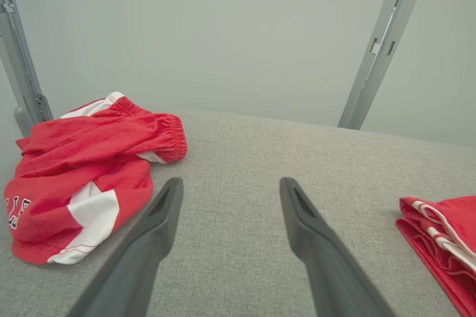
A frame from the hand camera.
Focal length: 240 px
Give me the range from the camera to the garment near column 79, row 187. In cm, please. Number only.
21.9
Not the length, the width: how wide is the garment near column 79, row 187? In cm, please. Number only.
17.7
